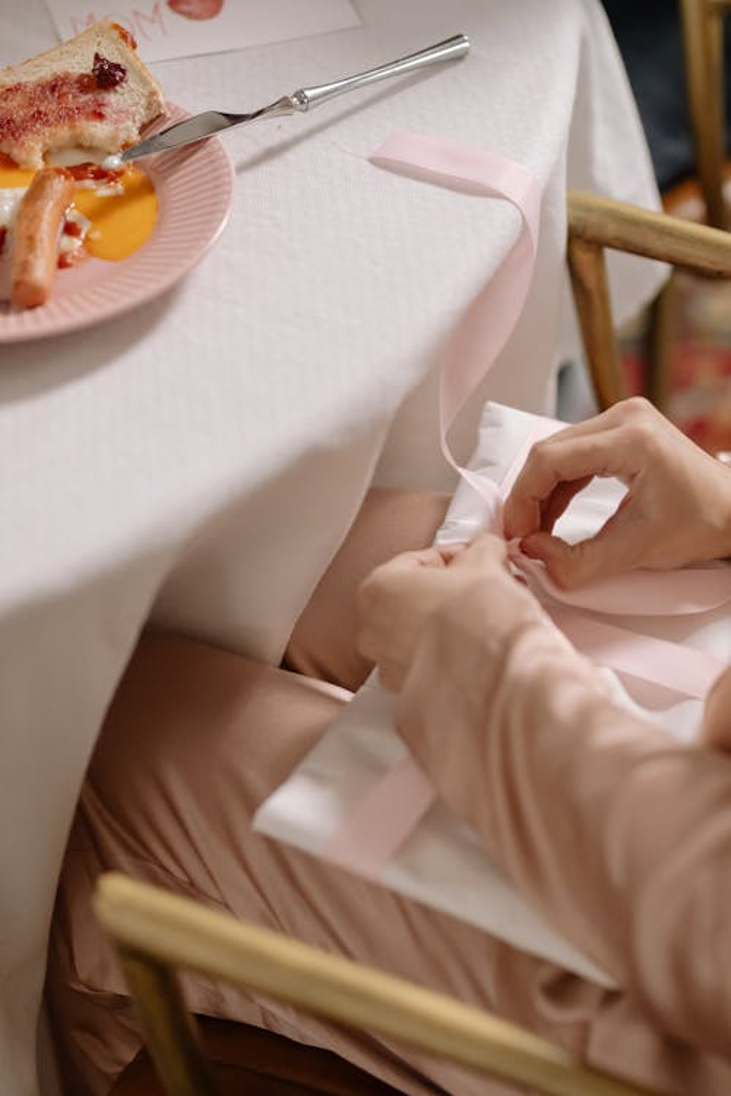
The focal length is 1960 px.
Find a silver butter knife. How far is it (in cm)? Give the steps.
Location: (288, 101)
Edges: (104, 162), (467, 46)
Size in the image = √((467 − 104)² + (162 − 46)²) = 381 px
Physical size ≈ 19.7 cm
Depth = focal length × physical size ÷ size in the image = 1960 × 19.7 ÷ 381 = 101.3 cm
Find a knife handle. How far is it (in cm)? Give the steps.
Location: (382, 72)
Edges: (293, 104), (468, 43)
Size in the image = √((468 − 293)² + (104 − 43)²) = 185 px
Physical size ≈ 9.9 cm
Depth = focal length × physical size ÷ size in the image = 1960 × 9.9 ÷ 185 = 104.9 cm
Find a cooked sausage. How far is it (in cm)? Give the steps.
Location: (38, 236)
Edges: (22, 307), (53, 168)
Size in the image = √((53 − 22)² + (307 − 168)²) = 142 px
Physical size ≈ 6.5 cm
Depth = focal length × physical size ÷ size in the image = 1960 × 6.5 ÷ 142 = 89.7 cm
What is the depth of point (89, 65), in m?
1.007
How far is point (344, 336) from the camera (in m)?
0.899
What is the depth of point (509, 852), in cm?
80.4
